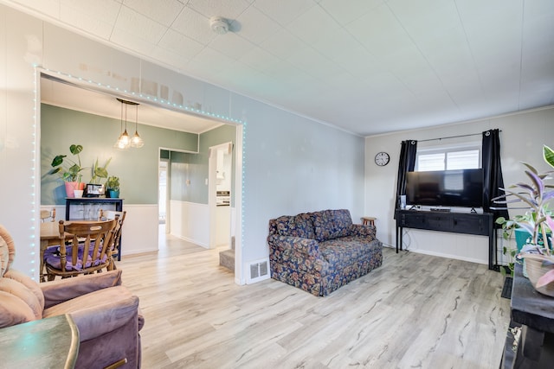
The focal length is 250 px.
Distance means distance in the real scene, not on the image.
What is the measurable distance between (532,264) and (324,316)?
1852mm

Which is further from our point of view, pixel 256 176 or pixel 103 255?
pixel 256 176

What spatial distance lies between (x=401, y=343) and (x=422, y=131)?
4289 millimetres

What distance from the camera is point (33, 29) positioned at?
6.12ft

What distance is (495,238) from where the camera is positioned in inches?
162

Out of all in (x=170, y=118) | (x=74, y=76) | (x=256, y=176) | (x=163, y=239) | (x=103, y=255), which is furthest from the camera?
(x=163, y=239)

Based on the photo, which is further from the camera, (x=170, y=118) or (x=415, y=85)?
(x=170, y=118)

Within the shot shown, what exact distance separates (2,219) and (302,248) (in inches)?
106

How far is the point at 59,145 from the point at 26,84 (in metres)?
2.73

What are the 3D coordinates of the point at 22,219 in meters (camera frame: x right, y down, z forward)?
(-1.88, 0.26, 1.82)

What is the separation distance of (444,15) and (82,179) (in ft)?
17.4

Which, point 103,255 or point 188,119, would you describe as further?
point 188,119

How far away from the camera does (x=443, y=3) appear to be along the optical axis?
1673 millimetres

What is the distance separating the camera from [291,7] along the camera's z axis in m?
1.72

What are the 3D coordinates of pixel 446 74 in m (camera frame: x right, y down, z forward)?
(1.85, -1.20, 2.68)

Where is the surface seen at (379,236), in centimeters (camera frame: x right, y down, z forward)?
(234, 118, 561)

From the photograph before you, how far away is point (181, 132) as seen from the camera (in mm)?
5402

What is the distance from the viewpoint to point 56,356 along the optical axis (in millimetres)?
753

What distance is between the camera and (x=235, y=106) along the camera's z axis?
10.5 feet

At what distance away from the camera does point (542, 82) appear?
2854 millimetres

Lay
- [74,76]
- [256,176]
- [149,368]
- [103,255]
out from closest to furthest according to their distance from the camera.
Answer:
[149,368] → [74,76] → [103,255] → [256,176]

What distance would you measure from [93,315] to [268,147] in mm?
2793

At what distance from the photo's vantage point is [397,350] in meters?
1.98
